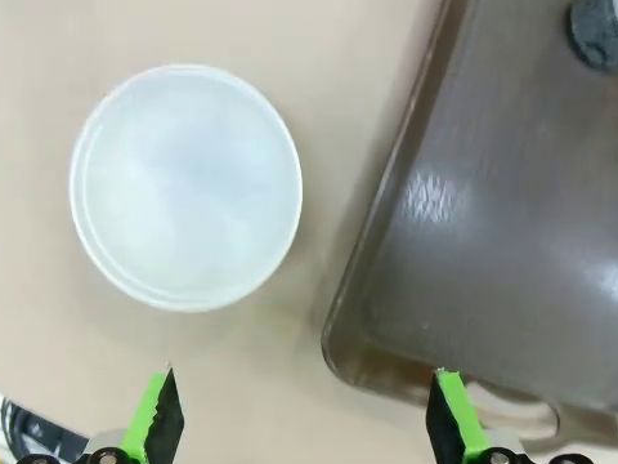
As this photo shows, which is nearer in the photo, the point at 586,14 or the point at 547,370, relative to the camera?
the point at 586,14

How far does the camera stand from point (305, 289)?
0.897ft

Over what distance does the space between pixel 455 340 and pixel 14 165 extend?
0.302 meters

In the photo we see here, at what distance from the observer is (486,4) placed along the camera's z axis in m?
0.239

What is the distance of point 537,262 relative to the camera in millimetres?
268

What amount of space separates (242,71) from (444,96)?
0.114m

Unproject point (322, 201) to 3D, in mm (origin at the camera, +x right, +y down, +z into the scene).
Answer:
(8, -17, 264)

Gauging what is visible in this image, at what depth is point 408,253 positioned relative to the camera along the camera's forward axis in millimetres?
266

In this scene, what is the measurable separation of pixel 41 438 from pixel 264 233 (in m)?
0.420

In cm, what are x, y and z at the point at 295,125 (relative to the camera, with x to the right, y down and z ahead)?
(-0.7, -5.9, 25.6)

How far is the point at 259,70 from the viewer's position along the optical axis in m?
0.250

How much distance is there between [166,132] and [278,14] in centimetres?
9.2

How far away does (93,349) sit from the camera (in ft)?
0.919

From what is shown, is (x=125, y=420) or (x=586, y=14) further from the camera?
(x=125, y=420)

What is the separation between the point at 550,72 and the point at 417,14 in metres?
0.088

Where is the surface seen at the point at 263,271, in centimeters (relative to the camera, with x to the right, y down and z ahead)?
(-2.2, 1.9, 22.3)

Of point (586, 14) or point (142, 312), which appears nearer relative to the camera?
point (586, 14)

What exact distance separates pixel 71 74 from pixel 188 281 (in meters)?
0.146

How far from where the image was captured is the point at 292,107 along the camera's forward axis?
25.4cm

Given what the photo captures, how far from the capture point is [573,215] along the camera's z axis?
0.263 metres

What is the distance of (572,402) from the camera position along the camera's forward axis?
289 mm
